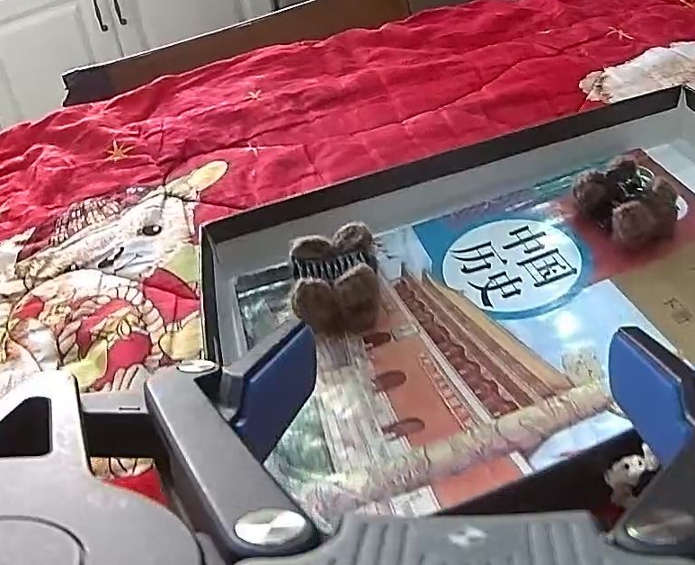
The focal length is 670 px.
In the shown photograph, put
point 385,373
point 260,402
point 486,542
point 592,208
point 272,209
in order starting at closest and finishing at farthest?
point 486,542
point 260,402
point 385,373
point 592,208
point 272,209

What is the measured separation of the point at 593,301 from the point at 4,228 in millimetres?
450

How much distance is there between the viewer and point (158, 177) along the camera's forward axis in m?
0.515

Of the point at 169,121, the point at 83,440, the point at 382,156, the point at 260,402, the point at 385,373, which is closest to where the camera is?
the point at 83,440

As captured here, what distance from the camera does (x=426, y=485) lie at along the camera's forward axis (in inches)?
10.02

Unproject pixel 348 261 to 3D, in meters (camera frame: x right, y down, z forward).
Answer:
(0.000, -0.010, 0.330)

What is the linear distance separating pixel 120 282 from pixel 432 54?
0.353 meters

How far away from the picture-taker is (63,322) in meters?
0.393

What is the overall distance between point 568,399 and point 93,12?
1778mm

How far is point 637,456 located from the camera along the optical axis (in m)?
0.212

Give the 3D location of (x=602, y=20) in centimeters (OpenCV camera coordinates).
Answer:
(24.6, -25.4, 58.3)

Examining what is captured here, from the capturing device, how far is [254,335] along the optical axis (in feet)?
1.117

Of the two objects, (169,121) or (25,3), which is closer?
(169,121)

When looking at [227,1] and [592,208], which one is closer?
[592,208]

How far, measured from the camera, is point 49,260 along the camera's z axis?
1.486 ft

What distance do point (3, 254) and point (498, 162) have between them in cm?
36.9

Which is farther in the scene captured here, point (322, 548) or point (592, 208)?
point (592, 208)

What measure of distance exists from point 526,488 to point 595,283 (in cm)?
14.4

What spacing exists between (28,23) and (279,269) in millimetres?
1674

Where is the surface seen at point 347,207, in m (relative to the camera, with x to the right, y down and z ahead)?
(0.000, -0.043, 0.382)

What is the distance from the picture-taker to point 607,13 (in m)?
0.607

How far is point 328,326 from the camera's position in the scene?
328 millimetres

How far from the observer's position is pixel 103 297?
0.406m
